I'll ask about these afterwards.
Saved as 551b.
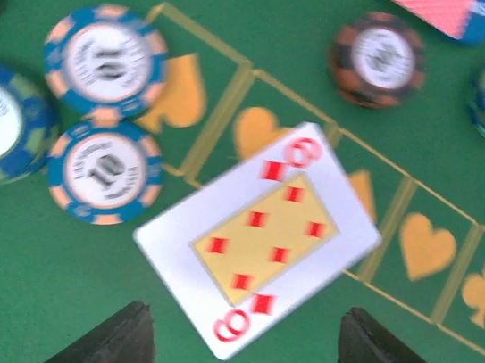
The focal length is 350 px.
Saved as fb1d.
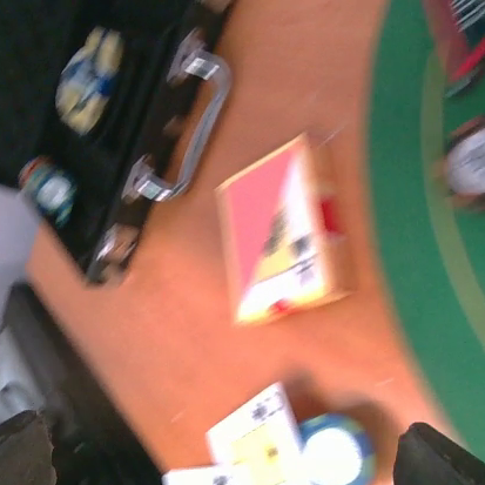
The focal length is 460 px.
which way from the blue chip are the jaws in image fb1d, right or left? left
